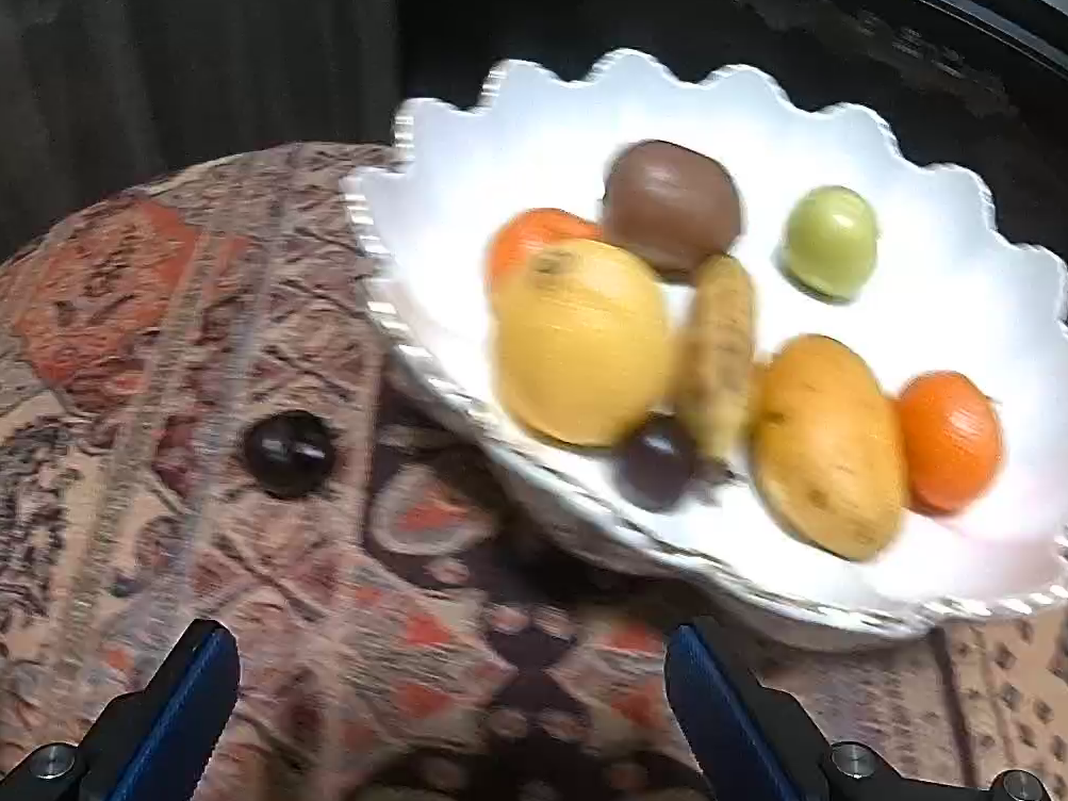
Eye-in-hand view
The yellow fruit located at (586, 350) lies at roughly 6.5 inches from the camera.
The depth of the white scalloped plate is 8.6 inches.
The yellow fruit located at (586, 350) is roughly 1.9 inches across.
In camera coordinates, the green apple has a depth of 8.9 inches.
